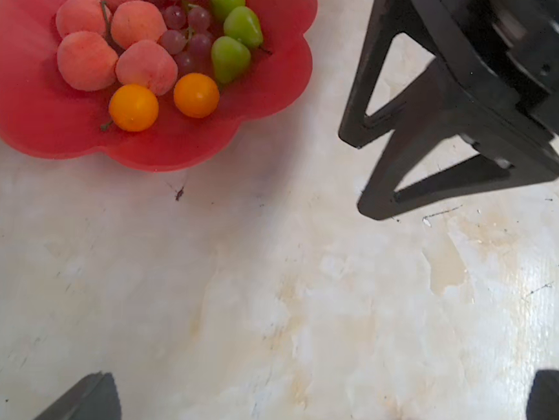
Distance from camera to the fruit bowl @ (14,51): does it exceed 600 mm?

no

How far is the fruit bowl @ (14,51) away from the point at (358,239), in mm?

283 mm

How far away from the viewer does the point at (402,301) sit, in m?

0.291 m

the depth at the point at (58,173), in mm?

325 mm

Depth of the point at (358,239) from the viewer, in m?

0.307 m

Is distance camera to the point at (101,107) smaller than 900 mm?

yes

